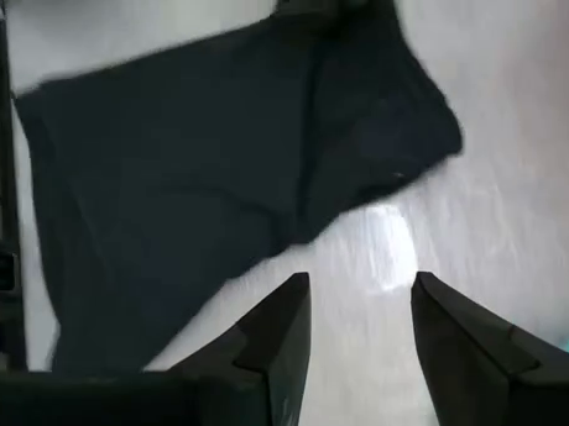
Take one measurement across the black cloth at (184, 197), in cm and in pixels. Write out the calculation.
True size ~ 46.1 cm
Edges: (40, 241), (453, 116)
Size in the image = sqrt((453 - 40)**2 + (241 - 116)**2) = 432 px
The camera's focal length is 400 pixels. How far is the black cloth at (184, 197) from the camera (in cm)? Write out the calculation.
Distance = focal length * true size / size in the image = 400 * 46.1 / 432 = 42.7 cm
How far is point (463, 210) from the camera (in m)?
0.439
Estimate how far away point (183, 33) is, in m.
0.478
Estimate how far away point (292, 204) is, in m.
0.420
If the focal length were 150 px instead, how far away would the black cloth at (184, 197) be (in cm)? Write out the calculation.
Distance = focal length * true size / size in the image = 150 * 46.1 / 432 = 16.0 cm
